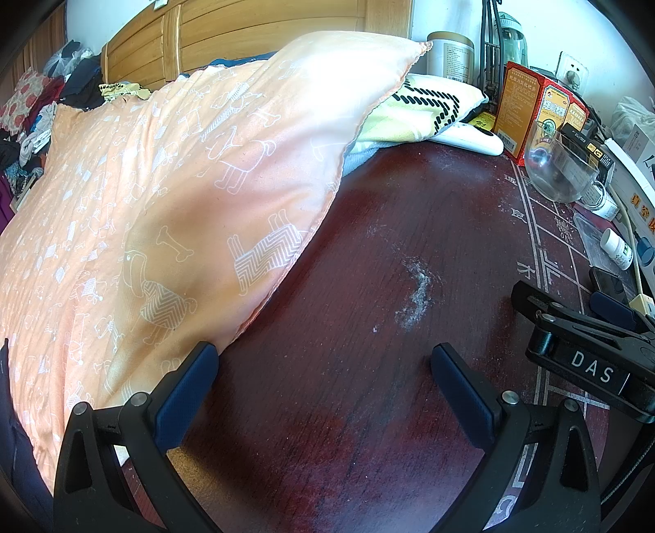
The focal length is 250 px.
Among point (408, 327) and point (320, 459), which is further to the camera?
point (408, 327)

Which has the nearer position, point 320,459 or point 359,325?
point 320,459

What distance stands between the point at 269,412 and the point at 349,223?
0.13m

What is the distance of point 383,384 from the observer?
0.11m

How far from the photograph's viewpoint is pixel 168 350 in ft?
0.35

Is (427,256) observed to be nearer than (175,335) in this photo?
No

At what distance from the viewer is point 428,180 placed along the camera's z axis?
20.4cm

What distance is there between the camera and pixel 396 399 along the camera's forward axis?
108 mm

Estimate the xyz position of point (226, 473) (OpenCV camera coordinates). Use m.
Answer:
(-0.046, 0.093, 0.085)

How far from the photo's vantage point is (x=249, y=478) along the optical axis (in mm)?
85

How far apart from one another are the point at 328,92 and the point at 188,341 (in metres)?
0.17

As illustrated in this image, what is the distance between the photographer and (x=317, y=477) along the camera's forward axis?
87 millimetres

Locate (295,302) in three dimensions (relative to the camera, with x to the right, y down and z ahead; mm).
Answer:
(-16, 14, 138)

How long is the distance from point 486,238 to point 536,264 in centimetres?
5.4

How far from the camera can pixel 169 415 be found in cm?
6.3

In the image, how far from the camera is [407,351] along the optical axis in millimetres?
122

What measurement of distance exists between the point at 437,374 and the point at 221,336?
0.11 metres
